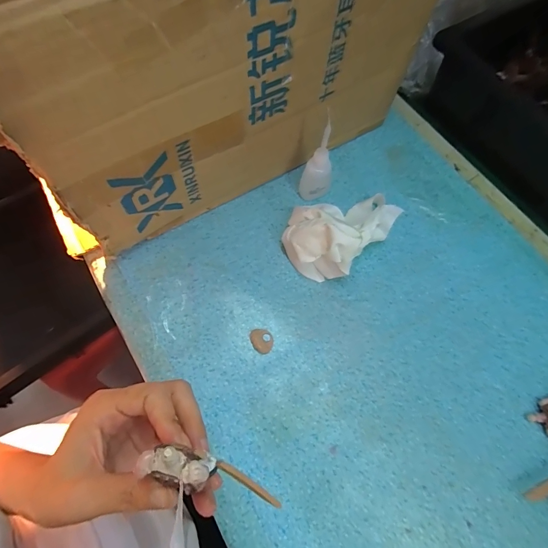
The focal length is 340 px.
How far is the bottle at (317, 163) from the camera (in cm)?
35.3
